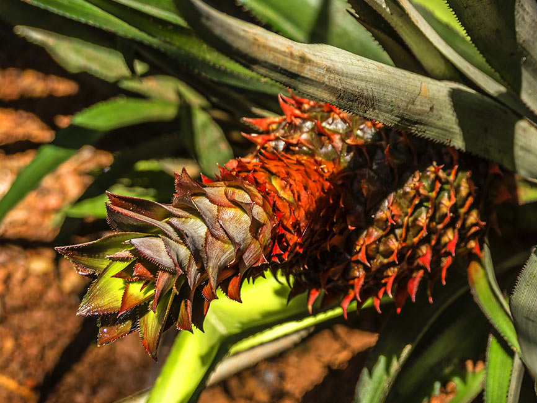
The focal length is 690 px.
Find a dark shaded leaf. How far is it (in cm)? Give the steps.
Position in the image: (204, 139)
Opposite edges: (186, 105), (218, 171)
Size in pixels = sqrt((218 - 186)^2 + (171 - 105)^2) = 73 px
Real size: about 4.9 cm
Distance = focal length * real size / size in pixels = 690 * 4.9 / 73 = 46.3 cm
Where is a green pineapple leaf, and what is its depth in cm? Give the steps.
Position in the image: (491, 299)
Opposite edges: (474, 260), (517, 351)
Size in pixels = sqrt((517 - 474)^2 + (351 - 260)^2) = 101 px
Real size: about 5.2 cm
Distance = focal length * real size / size in pixels = 690 * 5.2 / 101 = 35.5 cm
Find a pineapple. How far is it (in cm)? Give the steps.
Position in the image: (286, 223)
Opposite edges: (81, 273), (484, 167)
Size in pixels = sqrt((484 - 81)^2 + (273 - 167)^2) = 417 px
Real size: about 20.1 cm
Distance = focal length * real size / size in pixels = 690 * 20.1 / 417 = 33.3 cm
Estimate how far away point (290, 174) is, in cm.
32.1
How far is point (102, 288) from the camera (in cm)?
28.8
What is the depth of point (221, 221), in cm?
28.6
